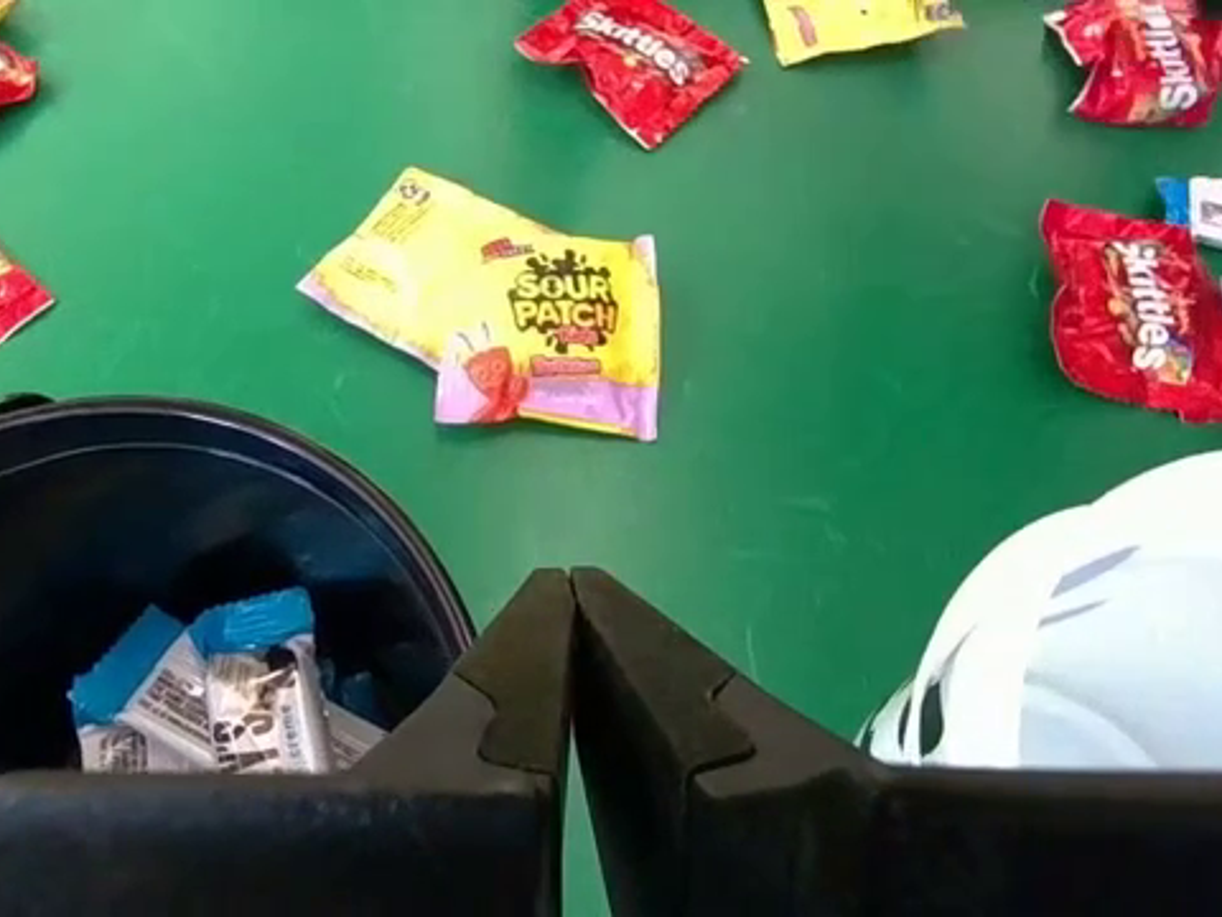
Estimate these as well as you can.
Order the large yellow packet at <428, 227> and the white bucket at <1113, 661> by distance to the camera: which is closest?
Answer: the white bucket
Checking: how far is the yellow Sour Patch packet at <553, 306> from my camera right now? [inches]
Answer: ~11.4 inches
What's the minimum gripper opening that fits around the yellow Sour Patch packet at <553, 306>? [inches]
Answer: ~2.9 inches
